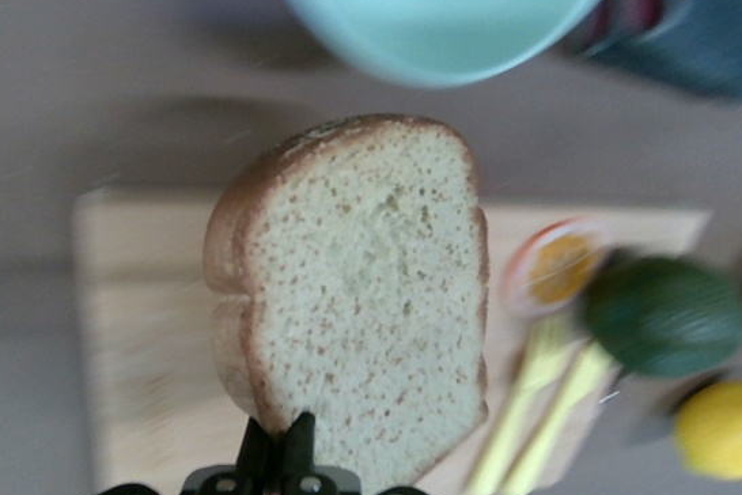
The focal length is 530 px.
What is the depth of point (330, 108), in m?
0.221
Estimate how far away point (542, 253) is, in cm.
27.4
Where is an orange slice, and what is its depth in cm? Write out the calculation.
Location: (561, 259)
Edges: (510, 308), (597, 222)
Span in the image = √((597 − 510)² + (308 − 222)²) = 122 px
True span ≈ 6.4 cm
Distance from the camera = focal length × true span ÷ span in the image = 530 × 6.4 ÷ 122 = 27.8 cm
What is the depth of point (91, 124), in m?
0.198
